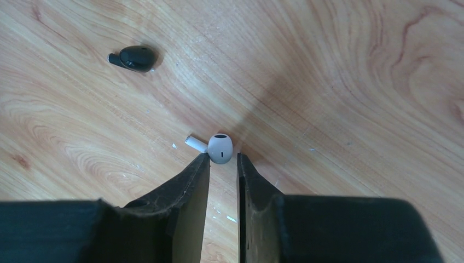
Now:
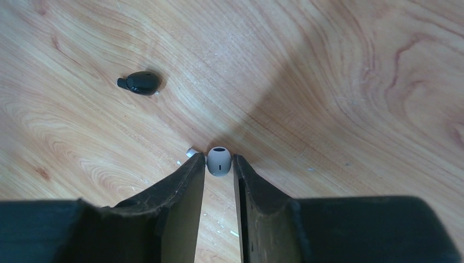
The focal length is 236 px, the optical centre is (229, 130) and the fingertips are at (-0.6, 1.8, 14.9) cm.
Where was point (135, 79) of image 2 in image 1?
[130, 53]
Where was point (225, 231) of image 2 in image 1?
[221, 216]
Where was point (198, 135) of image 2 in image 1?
[196, 116]
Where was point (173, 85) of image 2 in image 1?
[171, 62]
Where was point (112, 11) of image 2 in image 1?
out of view
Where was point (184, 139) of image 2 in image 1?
[181, 120]
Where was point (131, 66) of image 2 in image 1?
[124, 40]
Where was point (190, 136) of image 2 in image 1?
[188, 117]
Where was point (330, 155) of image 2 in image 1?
[332, 135]
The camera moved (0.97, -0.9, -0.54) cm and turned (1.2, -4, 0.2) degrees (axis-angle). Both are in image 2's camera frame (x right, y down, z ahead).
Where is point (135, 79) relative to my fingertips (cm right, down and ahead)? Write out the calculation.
Same point in image 1: (130, 53)
Lens distortion: small
Corrected for the turn = (130, 53) rotated by (-1.2, 4, -0.2) degrees = (149, 61)
Parallax in y = 61 - 79 = -18 px
Pixels from centre = 61 - 130 = -69 px
Depth = (focal length · move down - pixels from centre · move ahead) / parallax = (236 · (-0.9) - (-69) · (-0.54)) / (-18) = (-212.4 - 37.26) / (-18) = -249.66 / (-18) = 13.9 cm
Right of the camera = (x - centre x) · depth / focal length = (135 - 229) · 13.9 / 236 = -5.5 cm
Down from the camera = (y - centre y) · depth / focal length = (79 - 130) · 13.9 / 236 = -3.0 cm
From the fingertips = (right, down, depth) - fingertips = (-5.5, -3.0, 13.9) - (-0.6, 1.8, 14.9) = (-4.9, -4.8, -1.0) cm
Between the fingers? no
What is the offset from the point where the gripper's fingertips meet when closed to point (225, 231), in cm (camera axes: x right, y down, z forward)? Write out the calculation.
Same point in image 1: (221, 216)
Lens distortion: small
Corrected for the turn = (221, 216) rotated by (-1.2, 4, -0.2) degrees = (238, 222)
Parallax in x = 238 - 225 = 13 px
Pixels from centre = 238 - 229 = 9 px
Depth = (focal length · move right - pixels from centre · move ahead) / parallax = (236 · 0.97 - 9 · (-0.54)) / 13 = (228.92 - (-4.86)) / 13 = 233.78 / 13 = 18.0 cm
Right of the camera = (x - centre x) · depth / focal length = (225 - 229) · 18.0 / 236 = -0.3 cm
Down from the camera = (y - centre y) · depth / focal length = (231 - 130) · 18.0 / 236 = 7.7 cm
From the fingertips = (right, down, depth) - fingertips = (-0.3, 7.7, 18.0) - (-0.6, 1.8, 14.9) = (0.3, 5.9, 3.1) cm
Between the fingers? no
